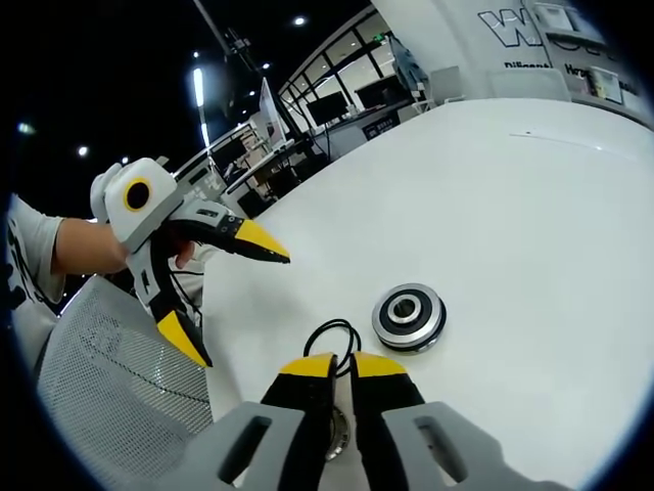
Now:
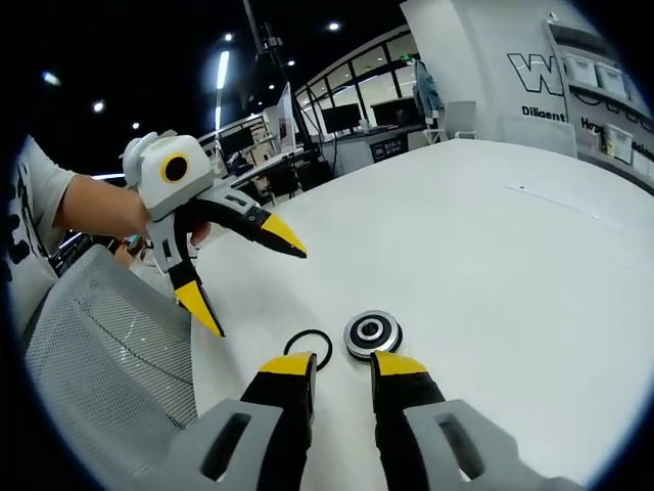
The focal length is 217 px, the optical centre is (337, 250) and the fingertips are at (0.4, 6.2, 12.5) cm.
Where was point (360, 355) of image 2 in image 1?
[393, 344]
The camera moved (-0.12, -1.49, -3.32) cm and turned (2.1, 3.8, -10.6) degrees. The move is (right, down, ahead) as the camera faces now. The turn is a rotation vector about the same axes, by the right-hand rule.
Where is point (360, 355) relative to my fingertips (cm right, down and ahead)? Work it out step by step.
Same point in image 1: (393, 344)
Lens distortion: small
Without the rotation = (393, 344) rotated by (-2.1, -3.8, 10.6) degrees = (360, 360)
Shift in y = 360 − 355 = 5 px, too small to triangulate
Estimated depth ≈ 14.0 cm
Right of the camera ≈ 1.6 cm
Down from the camera ≈ 7.4 cm
Offset = (right, down, depth) − fingertips = (1.6, 7.4, 14.0) − (0.4, 6.2, 12.5) = (1.2, 1.2, 1.5) cm
Between the fingers? maybe
